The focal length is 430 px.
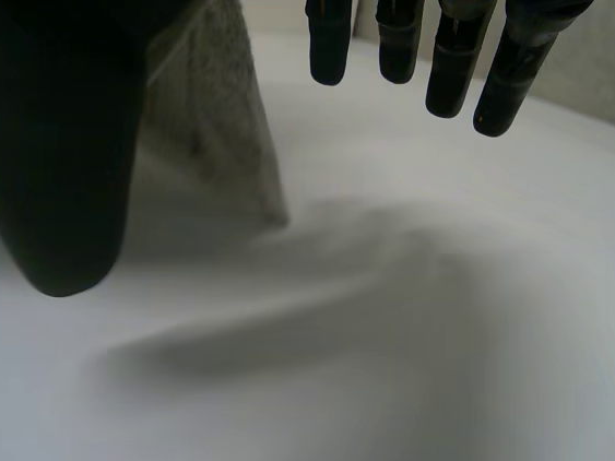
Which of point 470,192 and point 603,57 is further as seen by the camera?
point 603,57

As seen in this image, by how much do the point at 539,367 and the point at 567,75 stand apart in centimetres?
57.9

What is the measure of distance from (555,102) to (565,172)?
0.338 meters

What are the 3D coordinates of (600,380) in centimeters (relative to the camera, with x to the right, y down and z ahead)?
(10.0, 5.1, 14.4)

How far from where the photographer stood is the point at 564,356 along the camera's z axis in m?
0.151

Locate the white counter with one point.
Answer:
(405, 356)

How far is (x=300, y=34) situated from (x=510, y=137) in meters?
0.536

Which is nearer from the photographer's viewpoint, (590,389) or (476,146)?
(590,389)

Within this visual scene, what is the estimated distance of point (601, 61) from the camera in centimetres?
54.6

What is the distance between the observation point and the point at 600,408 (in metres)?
0.134

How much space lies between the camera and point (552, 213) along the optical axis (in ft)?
0.828

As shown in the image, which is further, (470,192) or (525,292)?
(470,192)

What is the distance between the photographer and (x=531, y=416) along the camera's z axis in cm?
12.8

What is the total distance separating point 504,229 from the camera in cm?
22.3

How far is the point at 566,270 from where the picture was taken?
199 mm

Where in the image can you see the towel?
(225, 115)

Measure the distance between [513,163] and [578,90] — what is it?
1.167 feet

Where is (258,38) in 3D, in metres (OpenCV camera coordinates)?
(-0.078, -0.305, 0.685)

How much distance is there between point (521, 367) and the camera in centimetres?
14.4
